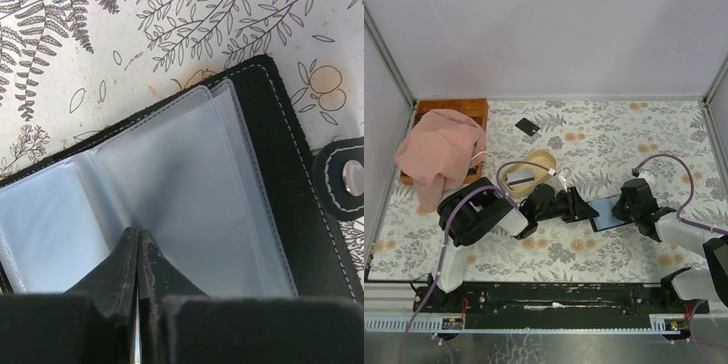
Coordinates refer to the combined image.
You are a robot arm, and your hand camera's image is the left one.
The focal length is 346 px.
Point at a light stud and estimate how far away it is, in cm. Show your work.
Position in the image: (354, 178)
Edges: (351, 160), (357, 196)
Span in the image = sqrt((357 - 351)^2 + (196 - 160)^2) = 36 px
Physical span ≈ 1.3 cm
Distance from the camera = focal length * physical span / span in the image = 346 * 1.3 / 36 = 12.5 cm
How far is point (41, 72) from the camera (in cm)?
15.8
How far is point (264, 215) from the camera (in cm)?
13.0
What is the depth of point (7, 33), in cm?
16.1
